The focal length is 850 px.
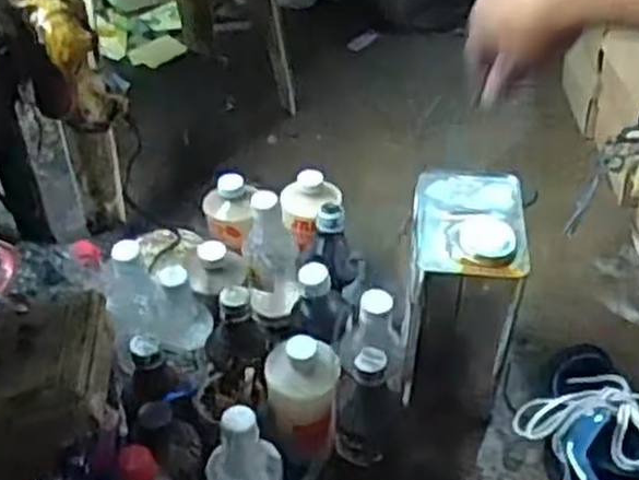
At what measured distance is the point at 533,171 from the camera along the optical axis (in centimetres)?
128.1

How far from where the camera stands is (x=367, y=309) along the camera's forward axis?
0.807 metres

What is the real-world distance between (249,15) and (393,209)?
23.01 inches

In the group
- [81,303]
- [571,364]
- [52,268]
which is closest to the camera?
[81,303]

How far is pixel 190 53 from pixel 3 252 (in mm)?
918

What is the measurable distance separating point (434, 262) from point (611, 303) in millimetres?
361

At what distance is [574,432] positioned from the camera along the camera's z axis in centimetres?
82.2

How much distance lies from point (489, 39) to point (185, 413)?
0.483 m

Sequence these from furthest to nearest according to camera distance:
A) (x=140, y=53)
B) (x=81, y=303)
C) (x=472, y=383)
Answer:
(x=140, y=53) → (x=472, y=383) → (x=81, y=303)

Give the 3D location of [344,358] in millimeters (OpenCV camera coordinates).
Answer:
(25, 116, 830)

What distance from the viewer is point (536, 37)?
50.3 cm

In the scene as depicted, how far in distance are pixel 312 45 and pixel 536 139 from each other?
1.630 feet

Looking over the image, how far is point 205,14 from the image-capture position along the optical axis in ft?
4.876

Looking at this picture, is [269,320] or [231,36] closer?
[269,320]

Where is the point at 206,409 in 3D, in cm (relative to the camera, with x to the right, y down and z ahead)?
(-10.6, 16.0, 79.5)

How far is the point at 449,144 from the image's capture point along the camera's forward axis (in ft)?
4.146

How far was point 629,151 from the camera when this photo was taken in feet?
3.482

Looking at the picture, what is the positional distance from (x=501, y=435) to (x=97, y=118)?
581 millimetres

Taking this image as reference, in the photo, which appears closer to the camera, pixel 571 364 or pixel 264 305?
pixel 571 364

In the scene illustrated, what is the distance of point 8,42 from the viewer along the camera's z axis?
48.9 cm

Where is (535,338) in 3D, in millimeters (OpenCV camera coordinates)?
(255, 116, 999)

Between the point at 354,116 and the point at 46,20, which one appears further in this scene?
the point at 354,116

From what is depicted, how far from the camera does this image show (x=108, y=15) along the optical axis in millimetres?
1528
